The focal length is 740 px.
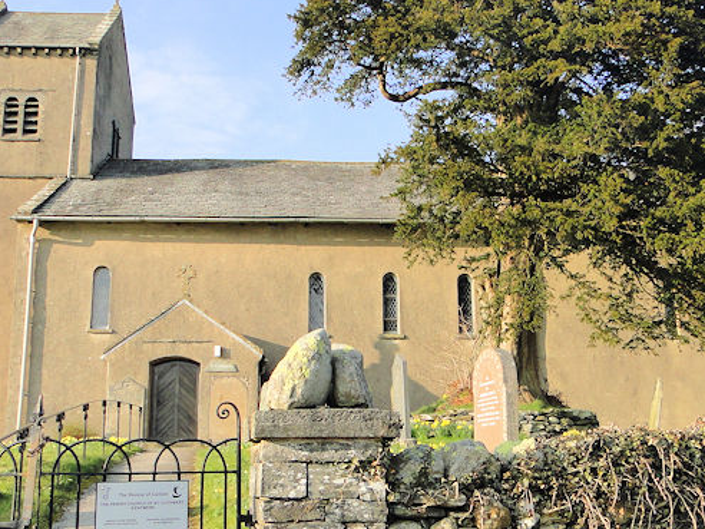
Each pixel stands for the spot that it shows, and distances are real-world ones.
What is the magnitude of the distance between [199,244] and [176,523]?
15.3 metres

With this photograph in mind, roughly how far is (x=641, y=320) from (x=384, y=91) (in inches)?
276

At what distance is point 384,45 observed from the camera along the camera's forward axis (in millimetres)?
15069

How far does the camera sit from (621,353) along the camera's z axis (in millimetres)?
20229

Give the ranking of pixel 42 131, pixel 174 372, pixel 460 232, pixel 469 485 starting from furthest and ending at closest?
pixel 42 131 → pixel 174 372 → pixel 460 232 → pixel 469 485

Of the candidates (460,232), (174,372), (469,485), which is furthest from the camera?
(174,372)

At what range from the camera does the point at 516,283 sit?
45.7 ft

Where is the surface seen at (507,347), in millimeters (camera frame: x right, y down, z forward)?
(3073, 1653, 14751)

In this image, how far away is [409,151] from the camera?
48.0 ft

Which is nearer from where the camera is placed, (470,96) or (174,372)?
(470,96)

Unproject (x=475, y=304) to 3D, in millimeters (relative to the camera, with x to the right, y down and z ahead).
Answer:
(3304, 1095, 20150)

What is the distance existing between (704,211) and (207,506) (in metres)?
9.45

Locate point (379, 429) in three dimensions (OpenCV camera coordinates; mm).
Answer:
(166, 1041, 4654)

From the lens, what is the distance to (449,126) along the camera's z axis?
14.3 m

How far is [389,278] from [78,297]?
27.0 feet

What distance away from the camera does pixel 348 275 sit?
19929 millimetres

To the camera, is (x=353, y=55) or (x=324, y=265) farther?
(x=324, y=265)

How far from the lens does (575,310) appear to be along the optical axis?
66.7ft

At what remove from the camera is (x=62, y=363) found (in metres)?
18.6

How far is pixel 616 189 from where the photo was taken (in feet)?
42.5

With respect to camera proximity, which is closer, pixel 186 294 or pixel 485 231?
pixel 485 231

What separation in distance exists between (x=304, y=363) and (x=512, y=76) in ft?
35.9

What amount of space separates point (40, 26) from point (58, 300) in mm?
10498
